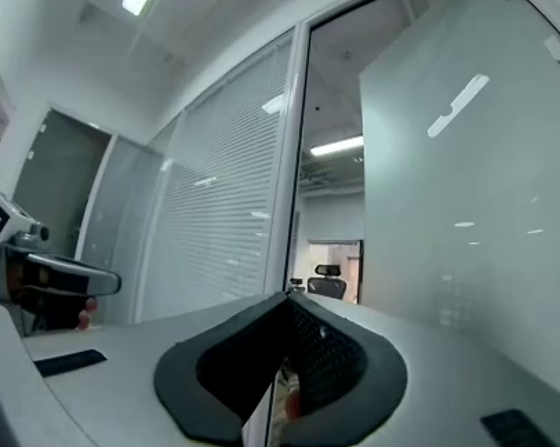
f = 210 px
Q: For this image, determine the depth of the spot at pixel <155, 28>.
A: Depth: 64.7 in.
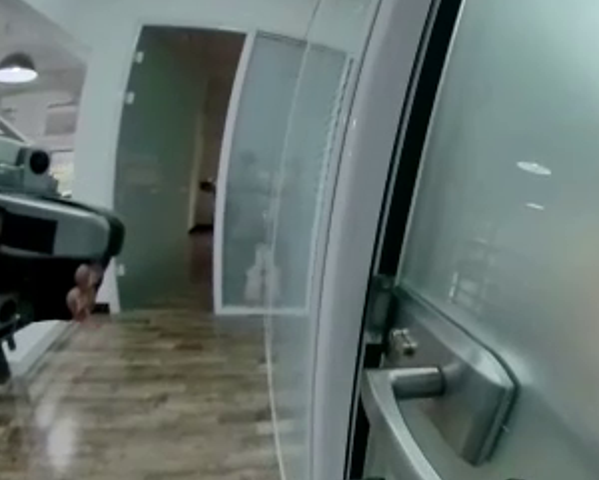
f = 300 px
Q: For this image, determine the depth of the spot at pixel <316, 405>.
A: Depth: 11.9 in.
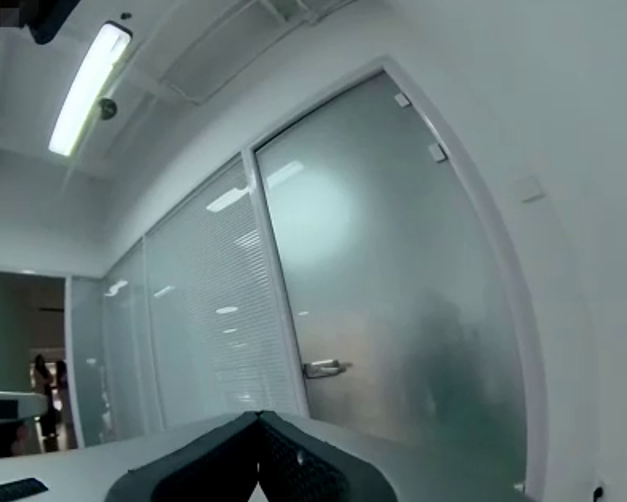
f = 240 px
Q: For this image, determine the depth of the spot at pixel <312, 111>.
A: Depth: 50.4 in.
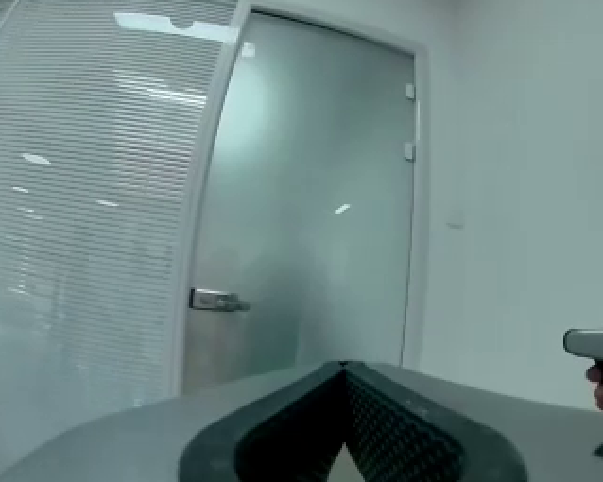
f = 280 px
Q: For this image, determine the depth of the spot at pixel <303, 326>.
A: Depth: 41.6 in.
